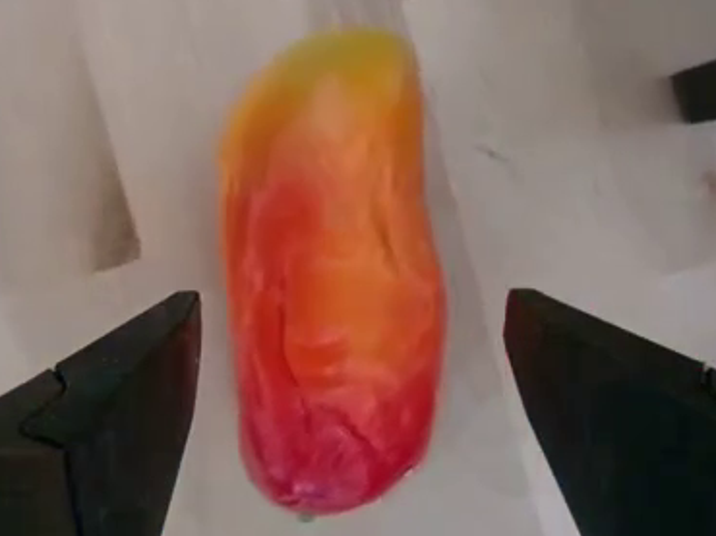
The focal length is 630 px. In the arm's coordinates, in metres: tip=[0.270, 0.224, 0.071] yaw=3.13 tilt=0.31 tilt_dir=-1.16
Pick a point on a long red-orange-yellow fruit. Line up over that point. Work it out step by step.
Long red-orange-yellow fruit: at (329, 246)
Going straight down, the gripper lands at: (356, 285)
Gap right in the picture ≈ -0.006 m
Gap up in the picture ≈ 0.008 m
Picture right, in the arm's axes = (cos(yaw), sin(yaw)) = (cos(3.13), sin(3.13)) = (-1.000, 0.012)
Picture up, in the arm's axes = (-sin(yaw), cos(yaw)) = (-0.012, -1.000)
Move = gap right · picture right + gap up · picture up = -0.006 · (-1.000, 0.012) + 0.008 · (-0.012, -1.000) = (0.006, -0.008) m
Target = tip + move = (0.270, 0.224) + (0.006, -0.008) = (0.276, 0.216) m
Length of the move = √(0.006² + (-0.008)²) = 0.010 m
Already lined up (within 0.02 m)? 0.010 < 0.02, so yes
